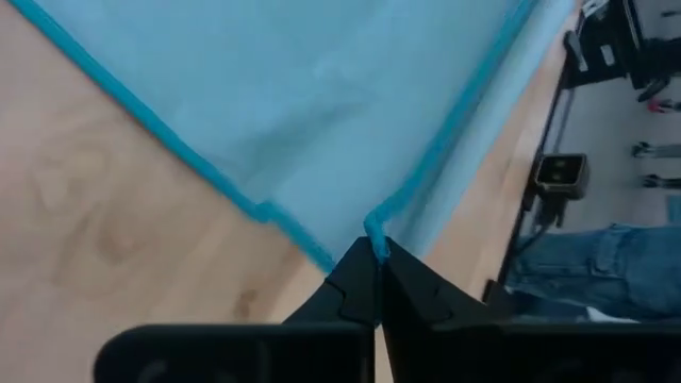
- The spot at pixel (30, 33) is it farther from camera than the spot at pixel (239, 145)? Return a boolean.
- false
- What distance separates the spot at pixel (118, 115) from the spot at pixel (364, 168)? Reply in plain English.
- roughly 140 mm
- Tell me which of the spot at pixel (364, 168) and the spot at pixel (62, 97) is more distant from the lens. Reply in plain English.
- The spot at pixel (364, 168) is more distant.
- How far is the spot at pixel (118, 115) from me, looking through this camera? Reply in plain English.
- Looks like 153 mm.
- Looking at this photo, what's the depth of the spot at pixel (312, 252)? Reply in plain English.
- It's roughly 212 mm from the lens.
- I'd like to know the distance between the spot at pixel (267, 157) and the spot at pixel (30, 33). Reply in plain English.
- I'd say 109 mm.
